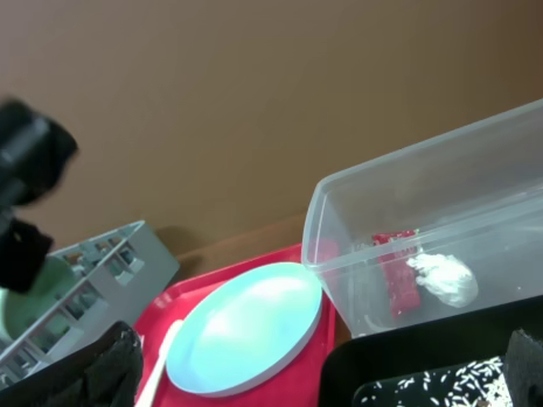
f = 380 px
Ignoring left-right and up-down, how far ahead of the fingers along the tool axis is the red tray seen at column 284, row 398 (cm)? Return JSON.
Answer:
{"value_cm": 15.3}
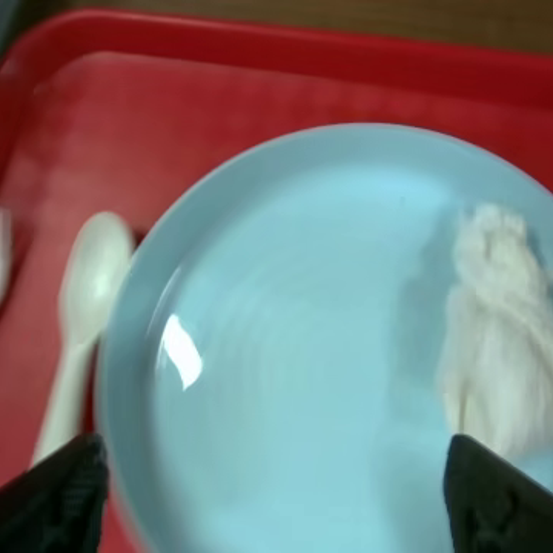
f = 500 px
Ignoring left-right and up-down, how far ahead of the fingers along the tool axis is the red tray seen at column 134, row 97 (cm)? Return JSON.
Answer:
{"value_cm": 17.7}
